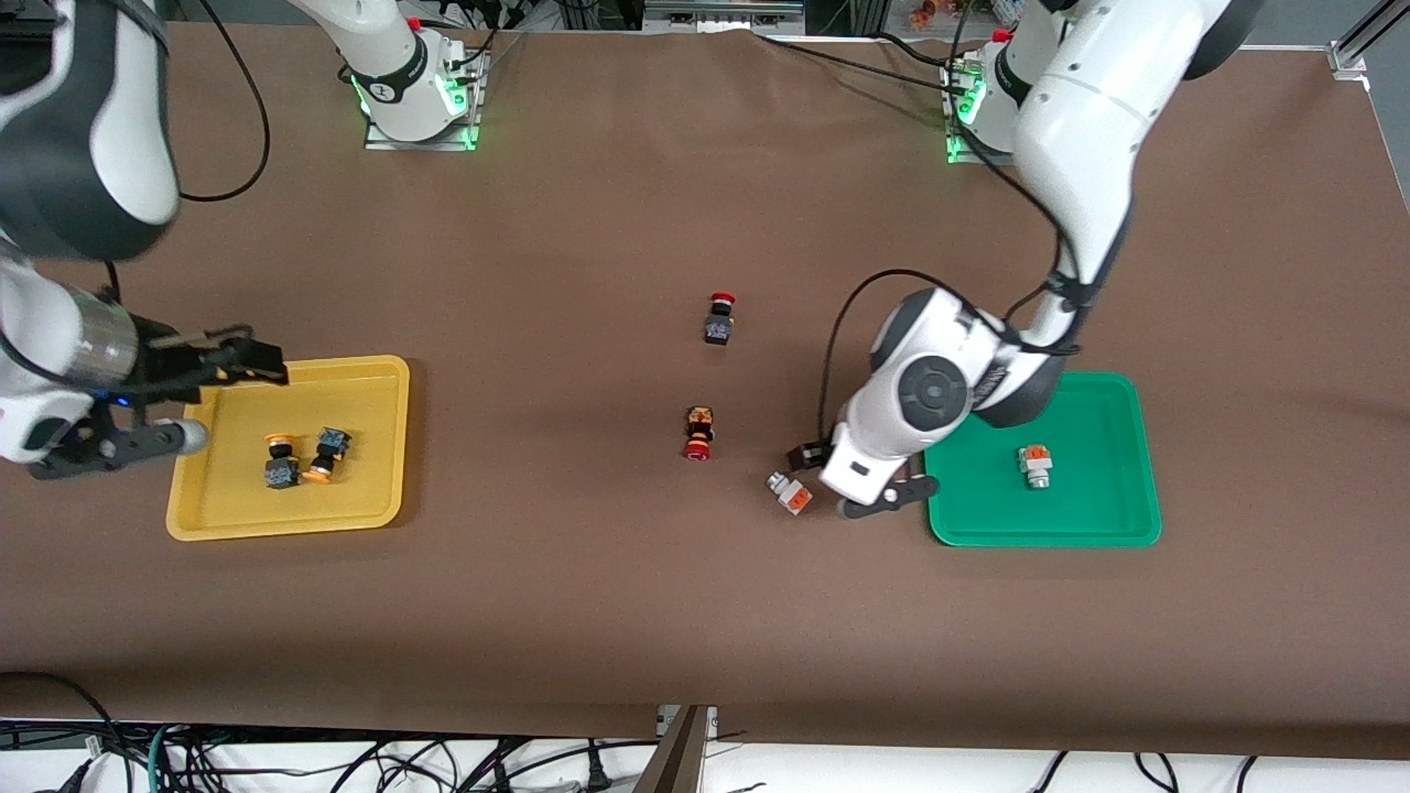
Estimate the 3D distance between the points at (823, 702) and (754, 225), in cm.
74.3
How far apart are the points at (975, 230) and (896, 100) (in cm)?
28.7
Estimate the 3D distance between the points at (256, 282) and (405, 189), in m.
0.28
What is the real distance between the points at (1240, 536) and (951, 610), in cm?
44.5
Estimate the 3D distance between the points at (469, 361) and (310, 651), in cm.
46.2
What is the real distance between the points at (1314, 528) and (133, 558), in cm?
170.8
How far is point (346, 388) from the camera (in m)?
1.11
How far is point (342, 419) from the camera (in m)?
1.09
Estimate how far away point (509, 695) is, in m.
0.97
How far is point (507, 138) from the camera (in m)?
1.26
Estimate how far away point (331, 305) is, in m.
1.16
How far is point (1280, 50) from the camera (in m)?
1.34
